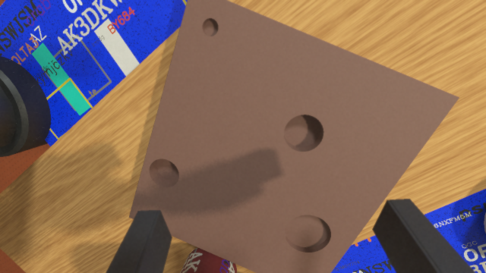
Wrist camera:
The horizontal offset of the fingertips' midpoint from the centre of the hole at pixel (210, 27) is 4 inches.
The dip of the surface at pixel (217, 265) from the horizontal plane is 90 deg.
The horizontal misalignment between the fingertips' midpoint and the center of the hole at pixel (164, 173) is 4 inches.
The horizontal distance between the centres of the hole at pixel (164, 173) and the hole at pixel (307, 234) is 5 inches.
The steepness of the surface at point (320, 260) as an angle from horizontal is 0 deg.
